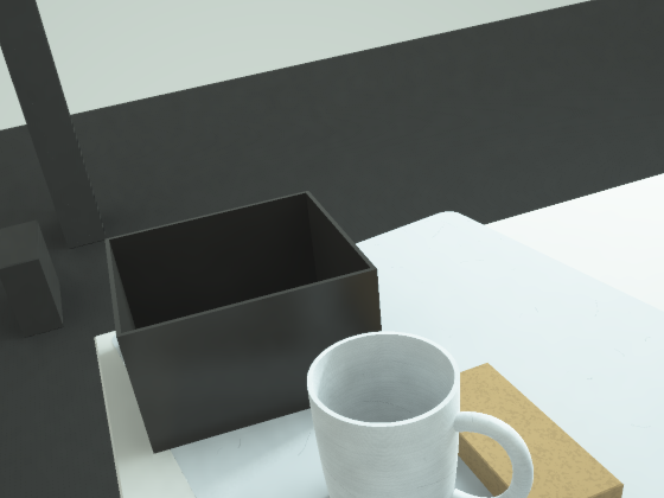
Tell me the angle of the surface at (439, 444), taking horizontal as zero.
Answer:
around 89 deg
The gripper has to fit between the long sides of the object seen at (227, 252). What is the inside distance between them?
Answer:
around 147 mm
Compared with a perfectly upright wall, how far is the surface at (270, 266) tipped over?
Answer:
around 0 deg
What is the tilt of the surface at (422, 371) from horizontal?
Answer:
around 89 deg
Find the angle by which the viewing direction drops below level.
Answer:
around 28 deg
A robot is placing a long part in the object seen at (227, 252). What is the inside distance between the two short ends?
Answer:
around 167 mm
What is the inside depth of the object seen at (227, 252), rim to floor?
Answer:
around 96 mm
